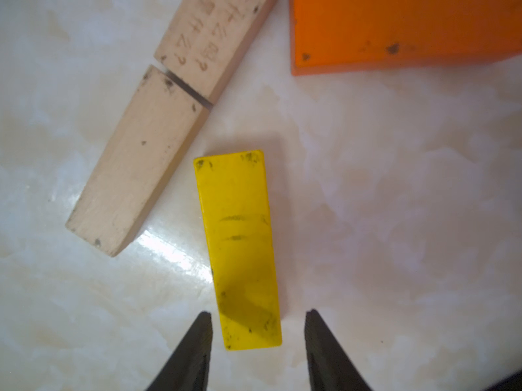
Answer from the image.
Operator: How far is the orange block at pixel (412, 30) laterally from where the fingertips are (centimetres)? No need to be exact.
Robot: right: 6
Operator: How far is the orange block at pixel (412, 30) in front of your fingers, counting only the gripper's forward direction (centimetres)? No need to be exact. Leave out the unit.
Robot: 4
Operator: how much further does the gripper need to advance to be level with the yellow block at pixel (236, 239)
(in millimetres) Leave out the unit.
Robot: 13
